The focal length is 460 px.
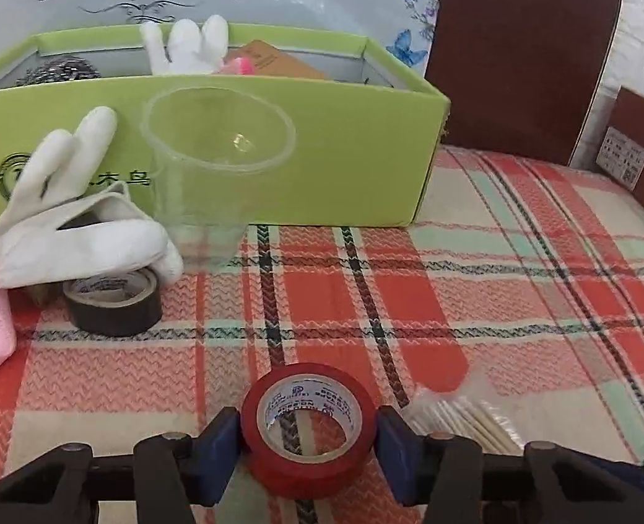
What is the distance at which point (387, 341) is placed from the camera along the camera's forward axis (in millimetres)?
213

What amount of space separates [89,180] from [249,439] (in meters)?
0.15

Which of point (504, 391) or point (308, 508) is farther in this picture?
point (504, 391)

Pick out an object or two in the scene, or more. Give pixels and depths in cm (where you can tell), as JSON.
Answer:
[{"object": "steel scouring ball", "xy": [60, 71], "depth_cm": 24.0}, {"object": "empty clear plastic cup", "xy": [215, 177]}, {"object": "green cardboard box", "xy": [345, 164], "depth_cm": 24.5}, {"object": "black tape roll", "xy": [113, 304], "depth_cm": 17.8}, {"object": "white glove", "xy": [184, 49], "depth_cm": 28.3}, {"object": "plaid cloth", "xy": [531, 288], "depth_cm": 26.9}]

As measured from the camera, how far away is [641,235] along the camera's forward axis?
35.8 cm

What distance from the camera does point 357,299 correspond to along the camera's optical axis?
0.23m

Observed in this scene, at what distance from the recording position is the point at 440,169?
1.196ft

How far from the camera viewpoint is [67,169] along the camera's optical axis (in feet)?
0.63

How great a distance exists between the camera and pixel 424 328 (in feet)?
0.73

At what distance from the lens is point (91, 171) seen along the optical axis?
20.0cm

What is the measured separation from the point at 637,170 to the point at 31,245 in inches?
21.48

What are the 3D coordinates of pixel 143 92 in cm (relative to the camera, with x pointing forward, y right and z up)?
(19.6, -8.3, 8.2)

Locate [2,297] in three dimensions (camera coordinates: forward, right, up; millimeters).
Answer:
(160, -135, -12)

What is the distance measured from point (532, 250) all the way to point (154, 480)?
0.29 metres

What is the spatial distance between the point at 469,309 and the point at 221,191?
0.478ft

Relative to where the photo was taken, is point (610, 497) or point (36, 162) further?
point (36, 162)

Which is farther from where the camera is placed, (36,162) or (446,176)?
(446,176)

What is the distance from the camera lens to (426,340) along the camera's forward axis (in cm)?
21.8
